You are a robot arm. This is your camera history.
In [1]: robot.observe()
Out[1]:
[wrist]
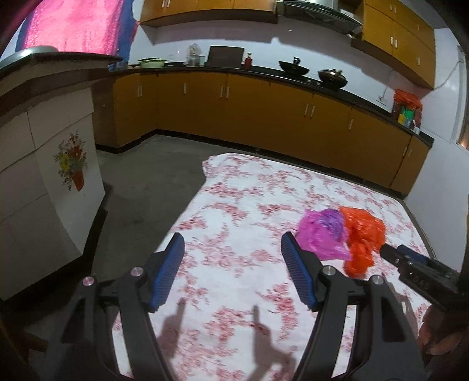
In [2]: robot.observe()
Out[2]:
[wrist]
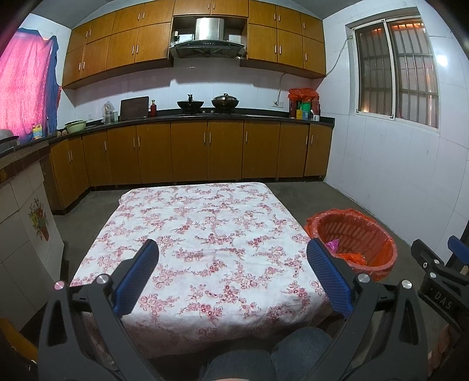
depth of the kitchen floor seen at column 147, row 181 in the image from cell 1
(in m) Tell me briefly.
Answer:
1.14 m.
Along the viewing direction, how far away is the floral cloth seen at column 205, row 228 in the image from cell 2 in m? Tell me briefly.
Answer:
About 0.45 m.
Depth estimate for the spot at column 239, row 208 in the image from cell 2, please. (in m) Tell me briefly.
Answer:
It's about 0.55 m away.
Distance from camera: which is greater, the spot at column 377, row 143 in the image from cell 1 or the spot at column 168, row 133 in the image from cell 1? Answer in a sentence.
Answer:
My answer is the spot at column 168, row 133 in the image from cell 1.
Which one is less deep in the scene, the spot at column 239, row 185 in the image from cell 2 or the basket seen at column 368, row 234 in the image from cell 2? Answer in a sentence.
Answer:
That would be the basket seen at column 368, row 234 in the image from cell 2.
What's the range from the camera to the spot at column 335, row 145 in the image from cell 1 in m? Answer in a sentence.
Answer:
The camera is 1.42 m from the spot at column 335, row 145 in the image from cell 1.
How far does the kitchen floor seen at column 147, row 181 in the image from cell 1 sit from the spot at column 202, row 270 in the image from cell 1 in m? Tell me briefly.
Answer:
Straight line: 1.12 m.
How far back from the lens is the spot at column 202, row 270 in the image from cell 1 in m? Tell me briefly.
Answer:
Depth: 0.19 m.
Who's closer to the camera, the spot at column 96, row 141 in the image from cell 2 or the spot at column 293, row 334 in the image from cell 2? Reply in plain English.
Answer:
The spot at column 293, row 334 in the image from cell 2, I think.
